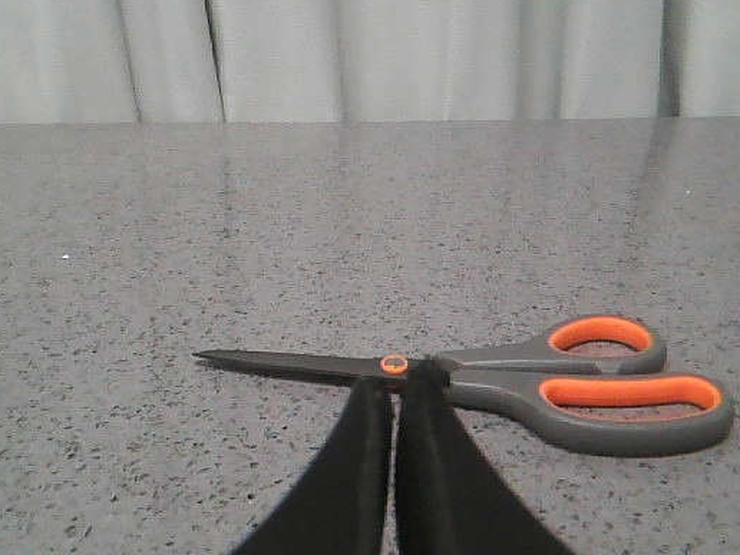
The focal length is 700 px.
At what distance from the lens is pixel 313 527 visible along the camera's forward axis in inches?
2.93

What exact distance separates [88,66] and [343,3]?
222 mm

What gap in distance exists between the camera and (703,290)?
34.4 centimetres

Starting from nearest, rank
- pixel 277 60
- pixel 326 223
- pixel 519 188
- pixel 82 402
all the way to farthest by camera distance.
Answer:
1. pixel 82 402
2. pixel 326 223
3. pixel 519 188
4. pixel 277 60

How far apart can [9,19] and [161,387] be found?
1.459ft

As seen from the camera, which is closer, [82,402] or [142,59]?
[82,402]

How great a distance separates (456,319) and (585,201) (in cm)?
17.8

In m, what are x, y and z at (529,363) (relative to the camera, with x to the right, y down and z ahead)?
(0.062, 0.033, 0.275)

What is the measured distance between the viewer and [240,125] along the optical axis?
0.623m

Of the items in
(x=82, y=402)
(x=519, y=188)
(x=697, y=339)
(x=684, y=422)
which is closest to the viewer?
(x=684, y=422)

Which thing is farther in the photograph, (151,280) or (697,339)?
(151,280)

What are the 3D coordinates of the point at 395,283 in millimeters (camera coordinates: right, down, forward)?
(13, 3, 355)

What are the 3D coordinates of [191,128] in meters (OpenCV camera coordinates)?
(-0.155, -0.130, 0.614)

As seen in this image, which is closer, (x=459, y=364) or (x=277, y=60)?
(x=459, y=364)

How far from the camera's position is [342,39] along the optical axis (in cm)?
62.3

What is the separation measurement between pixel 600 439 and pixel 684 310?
119 mm

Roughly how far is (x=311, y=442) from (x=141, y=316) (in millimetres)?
122

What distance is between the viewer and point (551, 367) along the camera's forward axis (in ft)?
0.898

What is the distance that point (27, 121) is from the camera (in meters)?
0.618

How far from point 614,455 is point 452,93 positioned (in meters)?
0.435

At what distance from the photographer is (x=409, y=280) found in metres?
0.358

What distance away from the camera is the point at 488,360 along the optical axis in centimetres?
27.7

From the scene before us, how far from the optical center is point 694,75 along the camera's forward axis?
63.3cm
